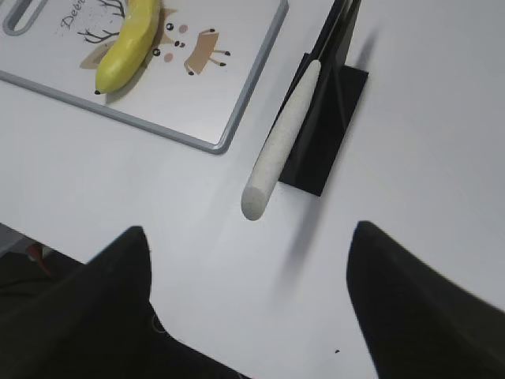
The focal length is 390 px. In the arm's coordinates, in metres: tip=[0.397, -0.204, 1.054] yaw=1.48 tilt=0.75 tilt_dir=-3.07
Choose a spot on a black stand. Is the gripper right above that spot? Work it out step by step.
Black stand: at (335, 103)
Spot straight below the gripper: (287, 284)
Error right in the picture ≈ 0.055 m
Error up in the picture ≈ 0.166 m
Picture right, in the arm's axes = (cos(yaw), sin(yaw)) = (cos(1.48), sin(1.48)) = (0.091, 0.996)
Picture up, in the arm's axes = (-sin(yaw), cos(yaw)) = (-0.996, 0.091)
Move = error right × picture right + error up × picture up = 0.055 × (0.091, 0.996) + 0.166 × (-0.996, 0.091) = (-0.160, 0.070) m
Target = tip + move = (0.397, -0.204) + (-0.160, 0.070) = (0.237, -0.134) m
Length of the move = √((-0.160)² + 0.070²) = 0.175 m
Lined up (within 0.02 m)? 0.175 ≥ 0.02, so no
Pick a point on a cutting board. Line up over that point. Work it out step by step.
Cutting board: at (229, 119)
Spot straight below the gripper: (287, 284)
Error right in the picture ≈ -0.057 m
Error up in the picture ≈ 0.178 m
Picture right, in the arm's axes = (cos(yaw), sin(yaw)) = (cos(1.48), sin(1.48)) = (0.091, 0.996)
Picture up, in the arm's axes = (-sin(yaw), cos(yaw)) = (-0.996, 0.091)
Move = error right × picture right + error up × picture up = -0.057 × (0.091, 0.996) + 0.178 × (-0.996, 0.091) = (-0.182, -0.041) m
Target = tip + move = (0.397, -0.204) + (-0.182, -0.041) = (0.215, -0.245) m
Length of the move = √((-0.182)² + (-0.041)²) = 0.187 m
Already lined up (within 0.02 m)? 0.187 ≥ 0.02, so no
